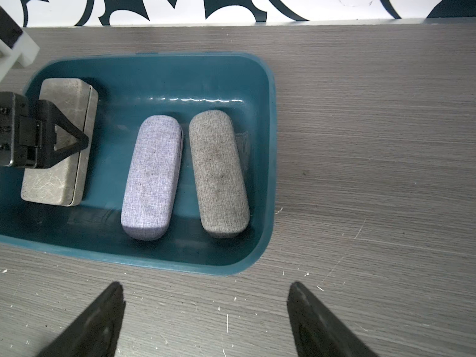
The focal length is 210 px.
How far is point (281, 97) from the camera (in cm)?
31.9
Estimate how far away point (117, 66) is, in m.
0.301
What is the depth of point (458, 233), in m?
0.225
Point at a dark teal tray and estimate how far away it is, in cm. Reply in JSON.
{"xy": [177, 85], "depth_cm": 30.9}
